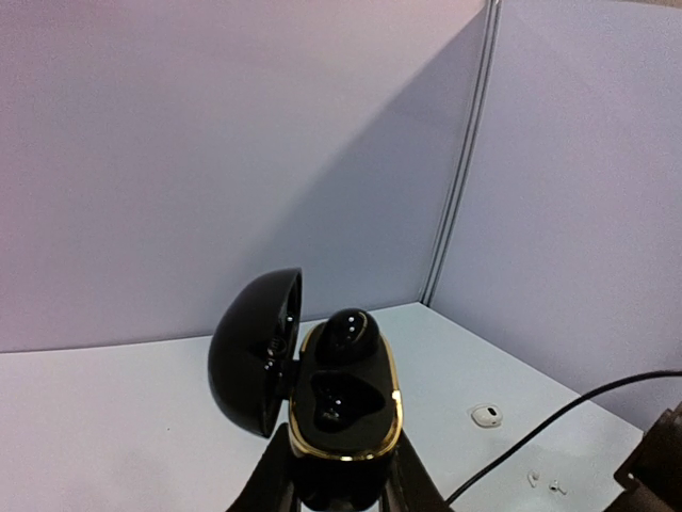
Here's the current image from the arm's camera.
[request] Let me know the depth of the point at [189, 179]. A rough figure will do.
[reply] 52 centimetres
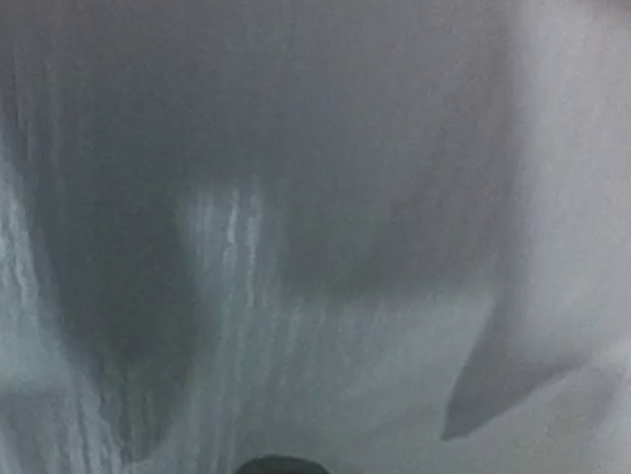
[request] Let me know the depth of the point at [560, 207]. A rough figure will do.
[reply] 9 centimetres
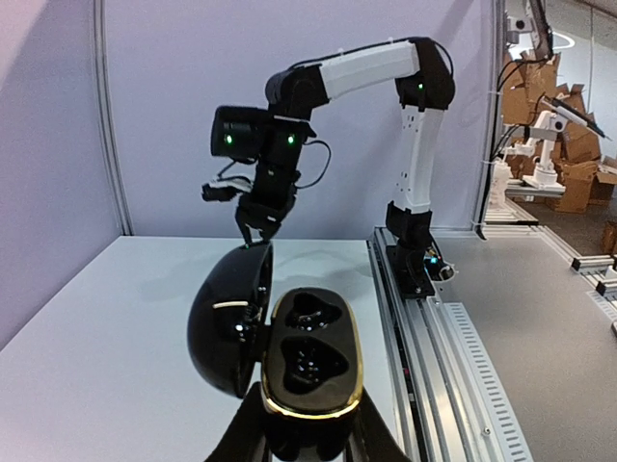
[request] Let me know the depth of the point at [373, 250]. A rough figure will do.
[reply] 77 centimetres
